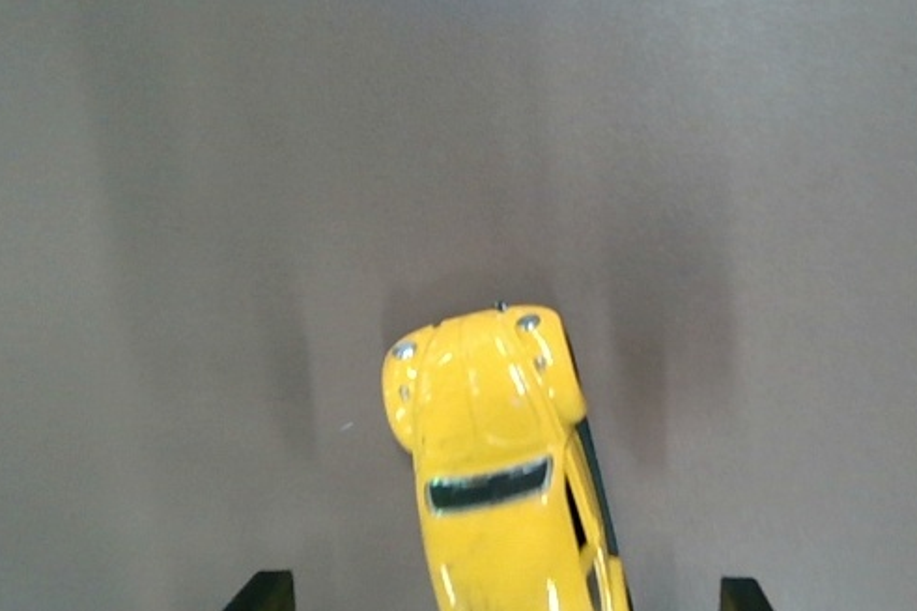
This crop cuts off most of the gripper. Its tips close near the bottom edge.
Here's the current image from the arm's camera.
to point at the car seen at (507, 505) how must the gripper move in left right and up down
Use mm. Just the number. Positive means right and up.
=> (-2, +19)
